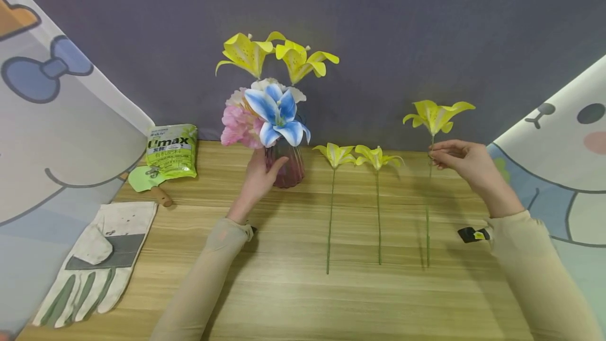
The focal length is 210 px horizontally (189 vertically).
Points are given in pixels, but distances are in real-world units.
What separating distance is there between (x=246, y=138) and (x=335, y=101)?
3.284ft

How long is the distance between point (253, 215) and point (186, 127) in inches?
14.20

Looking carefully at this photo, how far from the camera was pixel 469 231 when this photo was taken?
39.3cm

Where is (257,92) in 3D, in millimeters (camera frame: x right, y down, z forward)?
(-70, -126, 313)

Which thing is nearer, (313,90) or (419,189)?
(419,189)

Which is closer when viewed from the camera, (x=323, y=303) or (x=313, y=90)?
(x=323, y=303)

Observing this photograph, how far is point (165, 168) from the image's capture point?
0.561 meters

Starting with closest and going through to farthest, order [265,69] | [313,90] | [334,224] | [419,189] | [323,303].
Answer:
[323,303] → [265,69] → [334,224] → [419,189] → [313,90]

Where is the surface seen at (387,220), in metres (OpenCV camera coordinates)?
(0.199, 0.134, 0.516)

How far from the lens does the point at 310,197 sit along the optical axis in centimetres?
54.9

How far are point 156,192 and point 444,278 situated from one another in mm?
683

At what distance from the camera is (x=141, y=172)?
566 mm

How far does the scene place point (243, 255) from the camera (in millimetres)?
453

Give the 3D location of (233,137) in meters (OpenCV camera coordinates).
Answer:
(-0.118, -0.061, 0.351)

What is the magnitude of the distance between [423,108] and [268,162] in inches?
13.80

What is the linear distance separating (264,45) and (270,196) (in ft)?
1.192

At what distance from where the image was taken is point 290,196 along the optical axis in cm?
55.1

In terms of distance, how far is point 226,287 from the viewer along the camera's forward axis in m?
0.419

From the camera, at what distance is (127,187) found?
0.537 metres

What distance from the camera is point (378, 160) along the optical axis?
0.558 metres

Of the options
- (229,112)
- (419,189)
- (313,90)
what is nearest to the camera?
(229,112)

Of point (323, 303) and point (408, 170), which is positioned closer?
point (323, 303)

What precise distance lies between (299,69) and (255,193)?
259mm
